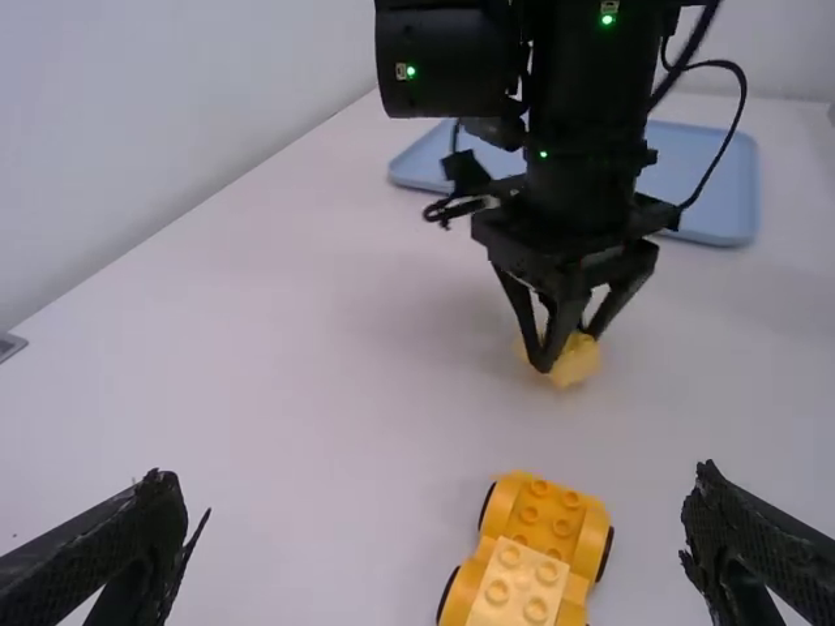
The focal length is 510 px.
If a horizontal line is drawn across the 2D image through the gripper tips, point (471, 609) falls below it.
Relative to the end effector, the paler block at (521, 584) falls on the right.
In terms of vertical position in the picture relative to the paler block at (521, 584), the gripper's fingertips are further up.
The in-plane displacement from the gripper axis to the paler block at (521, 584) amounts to 1.5 in right and 4.5 in down.
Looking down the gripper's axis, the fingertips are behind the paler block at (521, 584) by 2.6 in.
